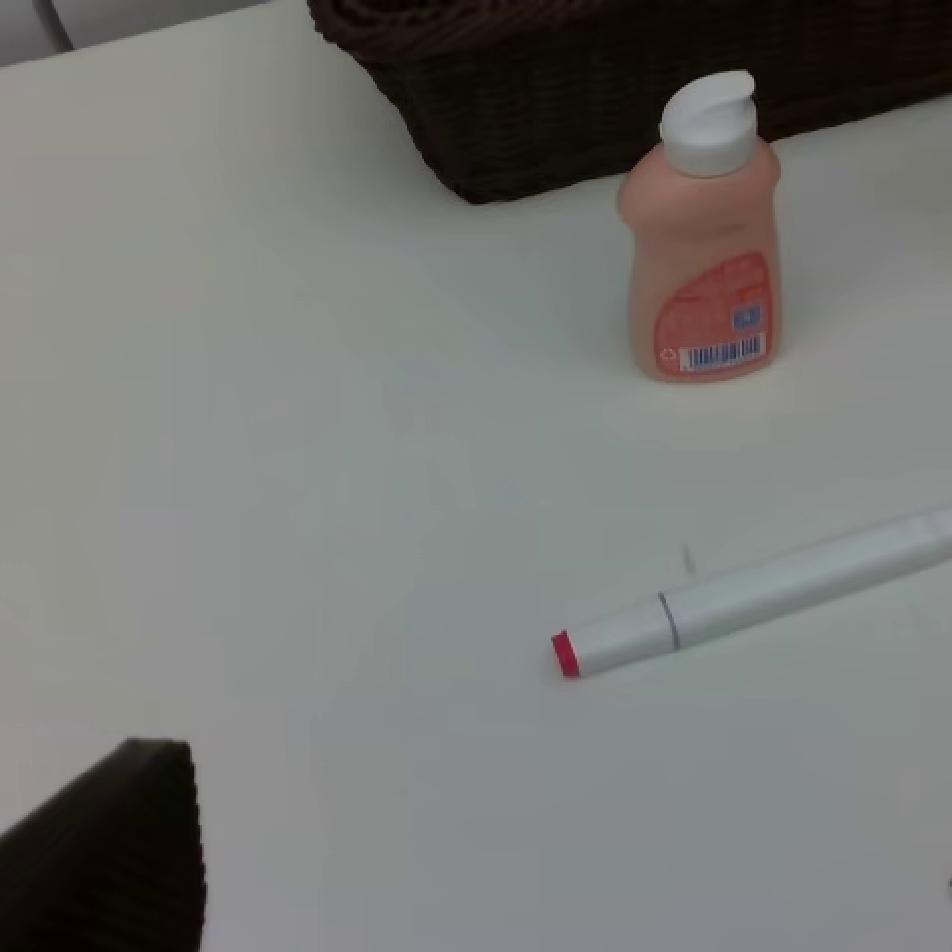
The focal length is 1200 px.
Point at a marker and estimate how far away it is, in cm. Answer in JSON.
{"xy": [718, 605], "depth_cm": 38.0}
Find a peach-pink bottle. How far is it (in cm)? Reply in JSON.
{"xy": [695, 203], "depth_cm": 37.7}
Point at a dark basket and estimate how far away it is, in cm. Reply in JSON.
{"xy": [524, 98], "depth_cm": 46.1}
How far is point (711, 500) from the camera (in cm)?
41.6
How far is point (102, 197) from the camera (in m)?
0.537
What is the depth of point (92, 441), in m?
0.458
